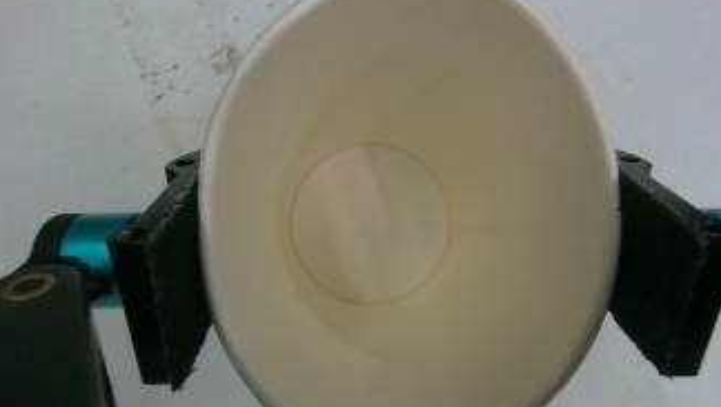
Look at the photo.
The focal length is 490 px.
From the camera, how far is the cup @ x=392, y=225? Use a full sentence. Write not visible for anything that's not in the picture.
The estimated depth of the cup @ x=392, y=225 from the camera is 13.0 centimeters.

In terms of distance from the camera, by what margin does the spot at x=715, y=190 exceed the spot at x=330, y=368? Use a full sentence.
Behind the spot at x=330, y=368, at a greater camera distance, sits the spot at x=715, y=190, by 9.3 centimeters.

